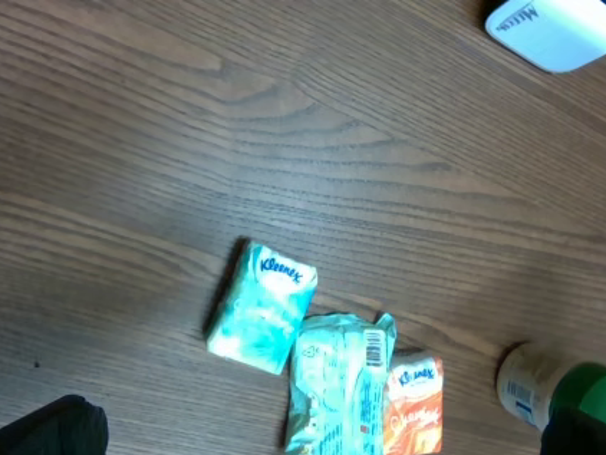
**The gripper tips — how far from the bottle at pixel (549, 381)? Roughly is fine.**
32 cm

**I want to know how far the green cap is from the camera. Roughly is fine.**
32 cm

**Is the green cap left or right of the robot hand?**
Right

